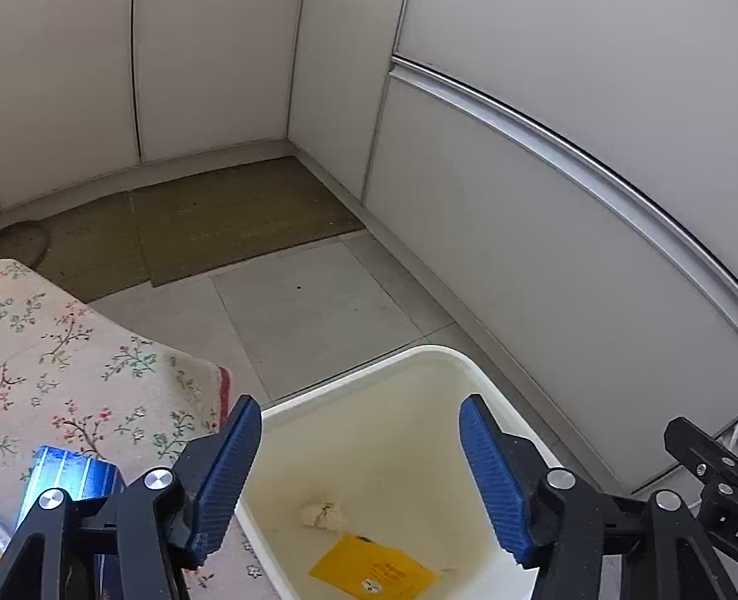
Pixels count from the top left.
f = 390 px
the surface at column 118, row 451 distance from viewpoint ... 8.4 inches
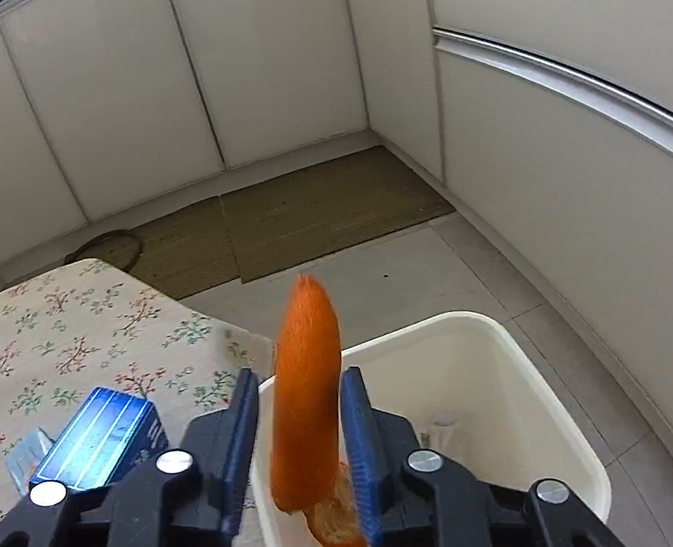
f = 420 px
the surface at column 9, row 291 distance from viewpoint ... 18.9 inches
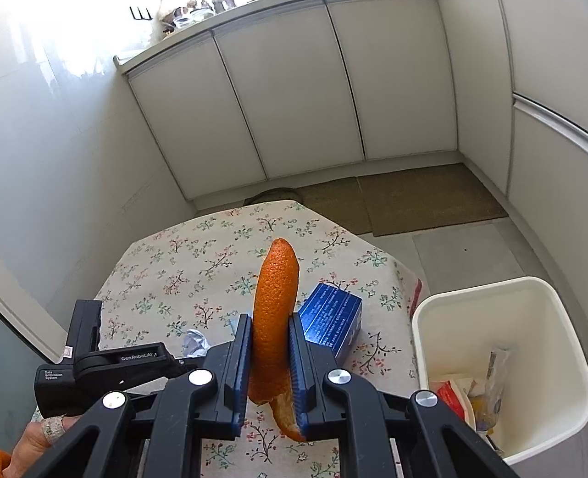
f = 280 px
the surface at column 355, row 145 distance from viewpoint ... 40.2 inches
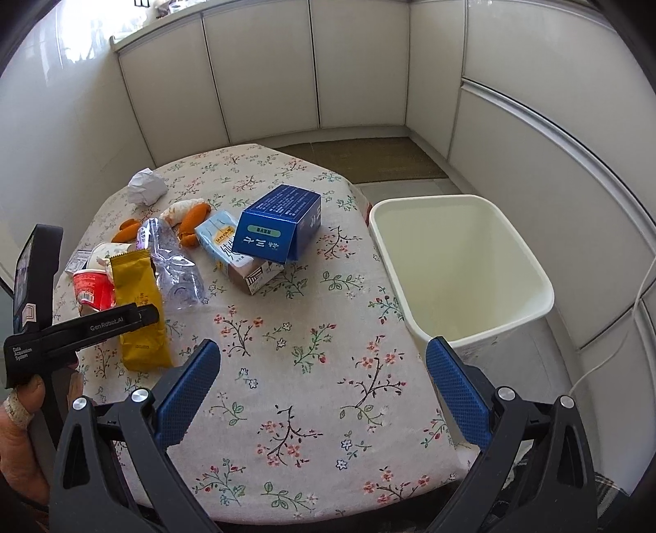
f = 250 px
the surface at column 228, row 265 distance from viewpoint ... 9.9 inches
